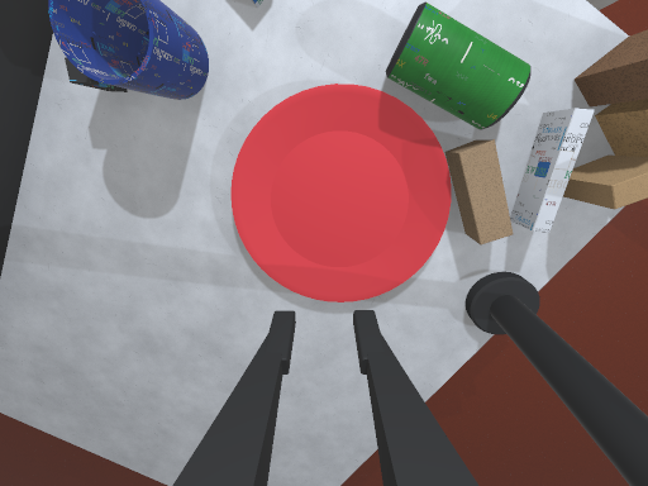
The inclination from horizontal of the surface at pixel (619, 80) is 90°.
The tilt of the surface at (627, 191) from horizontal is 0°.
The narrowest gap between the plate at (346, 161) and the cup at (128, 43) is 3 inches.
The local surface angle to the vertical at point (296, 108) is 71°.
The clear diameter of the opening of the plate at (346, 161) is 10 inches.
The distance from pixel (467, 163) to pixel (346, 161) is 5 inches.
